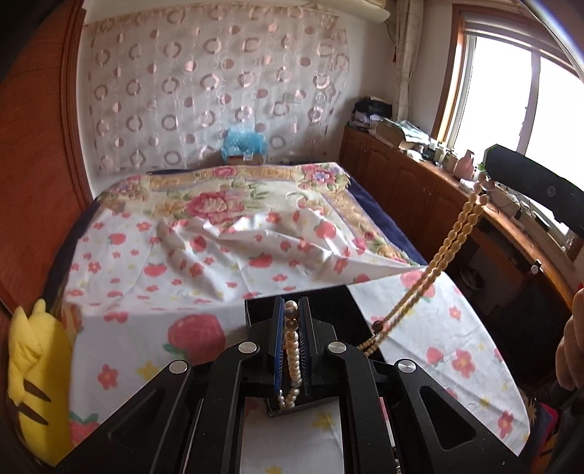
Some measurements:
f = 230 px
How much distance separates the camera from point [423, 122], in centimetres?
150.1 centimetres
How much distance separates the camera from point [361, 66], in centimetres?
153.7 centimetres
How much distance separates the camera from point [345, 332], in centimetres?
26.4 centimetres
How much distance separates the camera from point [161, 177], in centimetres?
106.9 centimetres
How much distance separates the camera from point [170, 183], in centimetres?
105.1 centimetres
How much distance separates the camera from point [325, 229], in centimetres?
75.9 centimetres
